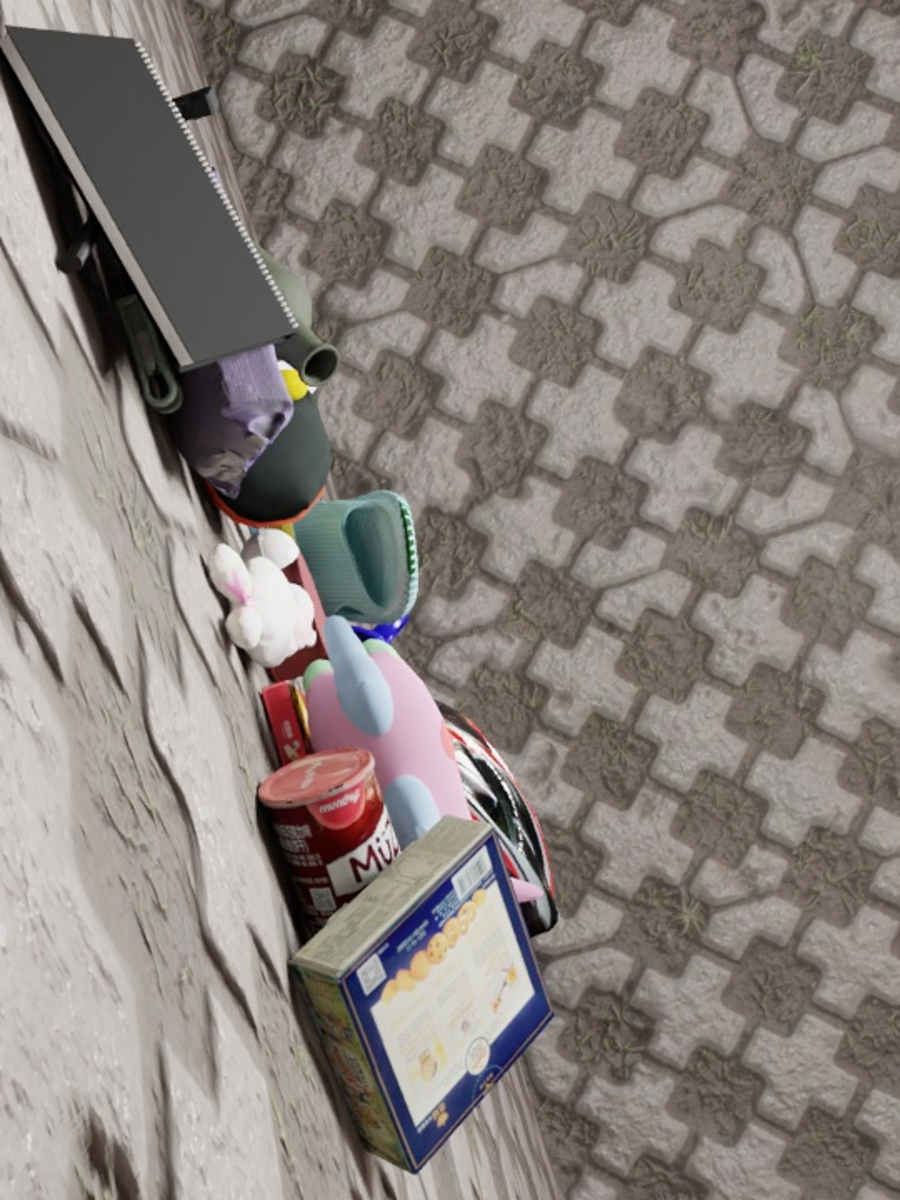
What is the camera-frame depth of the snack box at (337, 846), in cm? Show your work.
Edge pixels: (295, 759), (345, 905)
Real span parallel to the image plane ≈ 9.2 cm
Span in the image = √((345 − 295)² + (905 − 759)²) = 154 px
Focal length ≈ 1530 px
Depth = focal length × real span ÷ span in the image = 1530 × 9.2 ÷ 154 = 91.4 cm
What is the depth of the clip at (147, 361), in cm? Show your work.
Edge pixels: (130, 294), (169, 414)
Real span parallel to the image plane ≈ 8.0 cm
Span in the image = √((169 − 130)² + (414 − 294)²) = 126 px
Depth = focal length × real span ÷ span in the image = 1530 × 8.0 ÷ 126 = 97.1 cm
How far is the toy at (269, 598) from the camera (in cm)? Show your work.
Edge pixels: (232, 546), (267, 669)
Real span parallel to the image plane ≈ 8.5 cm
Span in the image = √((267 − 232)² + (669 − 546)²) = 128 px
Depth = focal length × real span ÷ span in the image = 1530 × 8.5 ÷ 128 = 101.6 cm
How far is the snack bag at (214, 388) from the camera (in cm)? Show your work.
Edge pixels: (144, 212), (283, 428)
Real span parallel to the image plane ≈ 16.8 cm
Span in the image = √((283 − 144)² + (428 − 212)²) = 257 px
Depth = focal length × real span ÷ span in the image = 1530 × 16.8 ÷ 257 = 100.0 cm
